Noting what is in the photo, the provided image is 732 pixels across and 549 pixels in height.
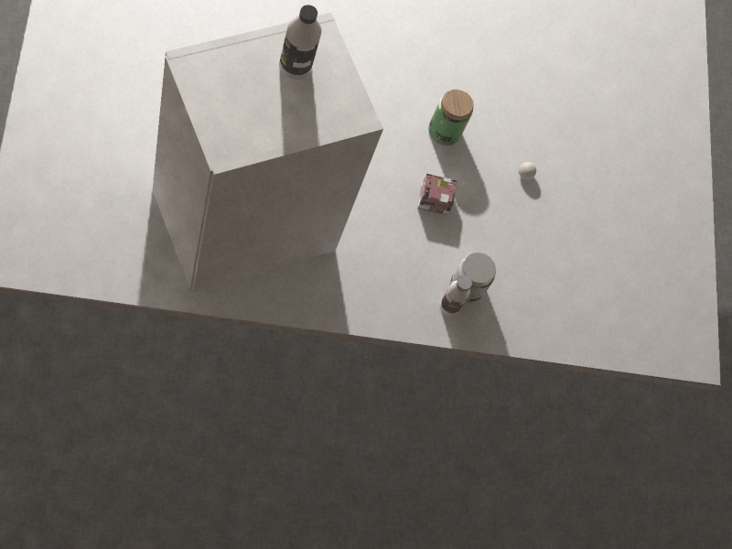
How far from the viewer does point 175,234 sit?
2780mm

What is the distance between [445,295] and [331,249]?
258mm

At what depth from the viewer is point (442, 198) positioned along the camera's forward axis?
2933 mm

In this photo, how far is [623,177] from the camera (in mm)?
3106

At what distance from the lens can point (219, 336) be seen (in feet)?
12.146

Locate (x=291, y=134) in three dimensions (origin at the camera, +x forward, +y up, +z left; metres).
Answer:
(2.391, 0.244, 0.131)

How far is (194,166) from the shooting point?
96.10 inches

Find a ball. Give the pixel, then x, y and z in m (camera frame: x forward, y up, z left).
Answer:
[527,170], at (3.022, 0.230, -0.357)

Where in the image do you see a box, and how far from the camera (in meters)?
[436,194], 2.934 meters

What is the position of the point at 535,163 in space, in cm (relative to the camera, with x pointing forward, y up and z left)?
(307.7, 25.1, -38.2)

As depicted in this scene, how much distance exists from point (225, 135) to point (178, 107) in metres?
0.119

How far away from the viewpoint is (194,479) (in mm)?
3532

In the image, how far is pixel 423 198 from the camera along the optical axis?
2.929 meters

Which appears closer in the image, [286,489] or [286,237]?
[286,237]

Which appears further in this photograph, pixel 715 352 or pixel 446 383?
pixel 446 383

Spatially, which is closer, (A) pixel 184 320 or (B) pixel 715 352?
(B) pixel 715 352

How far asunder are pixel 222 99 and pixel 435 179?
691 mm

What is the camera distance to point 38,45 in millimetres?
2964

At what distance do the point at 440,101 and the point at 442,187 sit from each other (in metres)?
0.190
